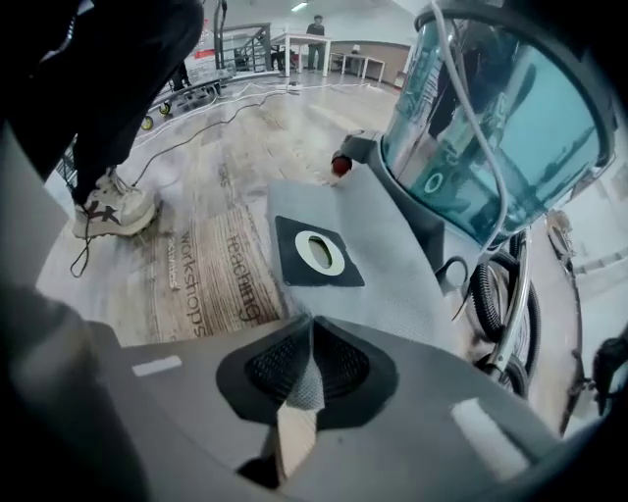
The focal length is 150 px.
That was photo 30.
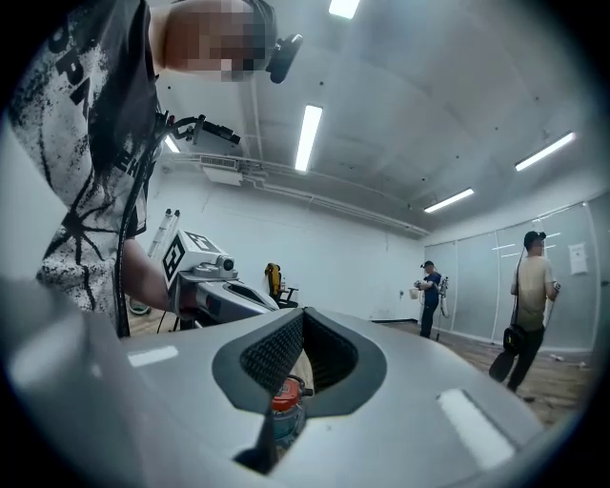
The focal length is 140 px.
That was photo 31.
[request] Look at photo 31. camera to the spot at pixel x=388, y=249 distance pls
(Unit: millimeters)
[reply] 3999 millimeters.
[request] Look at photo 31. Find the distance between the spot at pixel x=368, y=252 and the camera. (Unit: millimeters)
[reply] 3865 millimeters.
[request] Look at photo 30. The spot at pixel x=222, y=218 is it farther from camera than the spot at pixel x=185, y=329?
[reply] Yes.
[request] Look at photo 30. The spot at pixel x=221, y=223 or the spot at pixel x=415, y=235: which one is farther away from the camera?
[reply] The spot at pixel x=221, y=223.
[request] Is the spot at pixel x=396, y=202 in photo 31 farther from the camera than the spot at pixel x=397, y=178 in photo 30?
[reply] Yes.
